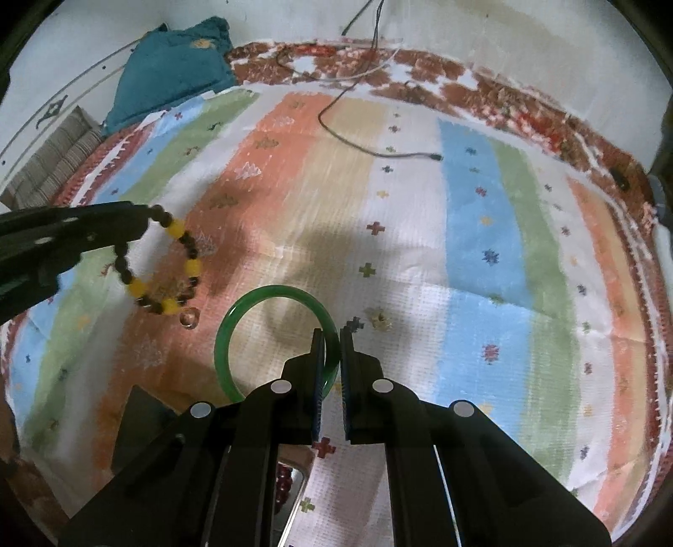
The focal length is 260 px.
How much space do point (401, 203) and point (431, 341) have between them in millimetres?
170

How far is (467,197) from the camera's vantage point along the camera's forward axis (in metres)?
0.311

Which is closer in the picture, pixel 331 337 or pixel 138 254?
pixel 331 337

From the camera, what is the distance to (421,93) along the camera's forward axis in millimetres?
476

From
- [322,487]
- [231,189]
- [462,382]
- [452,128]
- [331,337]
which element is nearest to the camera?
[331,337]

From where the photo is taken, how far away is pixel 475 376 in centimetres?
20.3

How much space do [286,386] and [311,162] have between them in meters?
0.322

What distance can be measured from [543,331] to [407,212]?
0.717ft

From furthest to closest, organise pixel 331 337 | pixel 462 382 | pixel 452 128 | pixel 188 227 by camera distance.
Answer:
pixel 452 128
pixel 188 227
pixel 462 382
pixel 331 337

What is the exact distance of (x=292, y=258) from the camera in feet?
0.857

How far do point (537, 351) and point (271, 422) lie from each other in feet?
0.935

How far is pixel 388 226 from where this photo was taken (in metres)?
0.282

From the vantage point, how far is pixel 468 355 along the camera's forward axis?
212 mm

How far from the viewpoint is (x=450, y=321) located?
0.226 m

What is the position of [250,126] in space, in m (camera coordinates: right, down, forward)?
(-0.150, -0.263, 0.382)

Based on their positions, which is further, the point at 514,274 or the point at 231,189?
the point at 231,189

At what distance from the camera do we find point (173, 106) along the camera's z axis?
1.449 ft

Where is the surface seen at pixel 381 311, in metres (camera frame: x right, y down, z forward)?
(0.042, 0.032, 0.235)

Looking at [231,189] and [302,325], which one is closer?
[302,325]

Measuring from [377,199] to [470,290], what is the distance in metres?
0.152

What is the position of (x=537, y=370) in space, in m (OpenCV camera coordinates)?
(0.217, 0.102, 0.202)

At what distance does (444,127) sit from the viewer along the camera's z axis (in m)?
0.405

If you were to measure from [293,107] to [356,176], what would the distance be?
23.5cm
